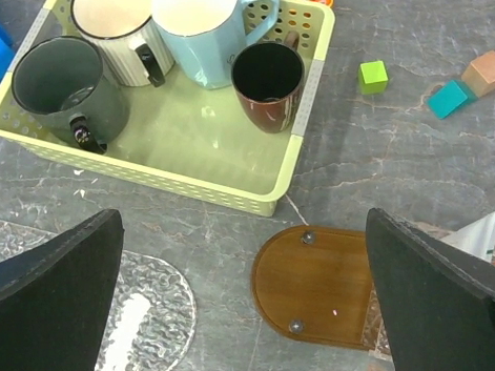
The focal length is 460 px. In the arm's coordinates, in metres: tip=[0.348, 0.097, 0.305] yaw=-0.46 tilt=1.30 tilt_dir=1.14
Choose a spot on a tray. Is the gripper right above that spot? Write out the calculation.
Tray: pixel (189, 148)
Where the gripper would land: (270, 307)
Error right in the image ~ -0.084 m
Error up in the image ~ 0.165 m
Image right, in the arm's axes = (cos(yaw), sin(yaw)) = (cos(-0.46), sin(-0.46)) = (0.896, -0.444)
Image up, in the arm's axes = (-sin(yaw), cos(yaw)) = (0.444, 0.896)
Move = error right * image right + error up * image up = -0.084 * (0.896, -0.444) + 0.165 * (0.444, 0.896) = (-0.002, 0.185) m
Goal = tip + move = (0.348, 0.097) + (-0.002, 0.185) = (0.346, 0.282) m
Distance to move = sqrt((-0.002)**2 + 0.185**2) = 0.185 m
Lined up (within 0.02 m)? 0.185 >= 0.02, so no
